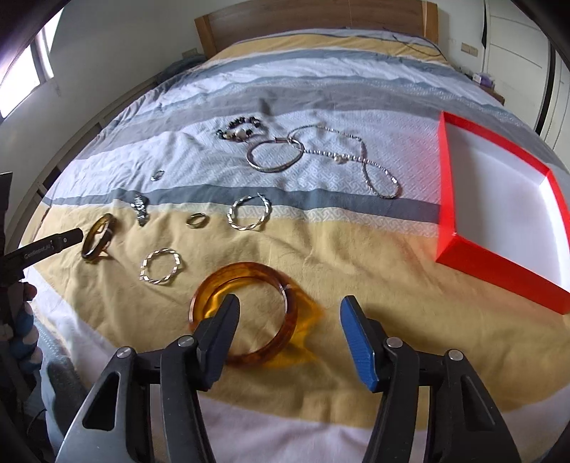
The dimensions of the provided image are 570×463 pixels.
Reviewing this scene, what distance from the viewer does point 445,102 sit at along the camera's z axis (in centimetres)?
28.7

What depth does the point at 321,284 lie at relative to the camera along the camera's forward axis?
0.147 meters

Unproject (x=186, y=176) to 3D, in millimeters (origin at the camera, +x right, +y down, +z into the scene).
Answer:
(-127, -81, 241)

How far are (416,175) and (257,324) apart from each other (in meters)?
0.198

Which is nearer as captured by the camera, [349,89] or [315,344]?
[315,344]

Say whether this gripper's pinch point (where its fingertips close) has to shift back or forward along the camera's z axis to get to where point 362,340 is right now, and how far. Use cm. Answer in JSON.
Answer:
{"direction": "back", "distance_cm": 5.2}

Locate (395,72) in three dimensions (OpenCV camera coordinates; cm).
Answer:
(29.6, -47.7, 42.7)

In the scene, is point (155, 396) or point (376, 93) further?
point (376, 93)

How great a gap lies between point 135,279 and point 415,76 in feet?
2.464

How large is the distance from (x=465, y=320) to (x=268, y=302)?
14.0 cm

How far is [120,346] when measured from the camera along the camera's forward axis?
0.131m

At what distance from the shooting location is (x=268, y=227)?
0.180m

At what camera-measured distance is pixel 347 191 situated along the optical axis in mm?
189

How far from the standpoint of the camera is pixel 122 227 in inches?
8.42

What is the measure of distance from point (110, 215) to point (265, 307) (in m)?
0.263

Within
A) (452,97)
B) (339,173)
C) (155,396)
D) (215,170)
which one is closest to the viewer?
(155,396)

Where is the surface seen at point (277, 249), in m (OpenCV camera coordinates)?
(-0.009, 0.005, 0.167)

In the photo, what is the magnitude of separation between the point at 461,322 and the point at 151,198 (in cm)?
33.6

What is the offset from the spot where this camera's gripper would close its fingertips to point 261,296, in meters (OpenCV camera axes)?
(-0.020, 0.000, 0.017)

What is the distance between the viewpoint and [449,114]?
185 mm

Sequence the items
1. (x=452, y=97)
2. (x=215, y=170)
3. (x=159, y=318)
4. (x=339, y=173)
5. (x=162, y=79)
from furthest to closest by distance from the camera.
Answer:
1. (x=162, y=79)
2. (x=452, y=97)
3. (x=215, y=170)
4. (x=339, y=173)
5. (x=159, y=318)

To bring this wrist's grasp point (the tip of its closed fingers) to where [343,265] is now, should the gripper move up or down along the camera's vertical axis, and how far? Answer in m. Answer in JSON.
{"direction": "up", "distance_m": 0.021}

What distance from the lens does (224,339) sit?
86mm

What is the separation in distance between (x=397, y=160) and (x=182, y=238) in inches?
9.02

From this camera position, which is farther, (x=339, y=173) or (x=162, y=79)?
(x=162, y=79)

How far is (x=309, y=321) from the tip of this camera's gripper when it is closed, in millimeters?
18

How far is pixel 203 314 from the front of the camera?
14.2 cm
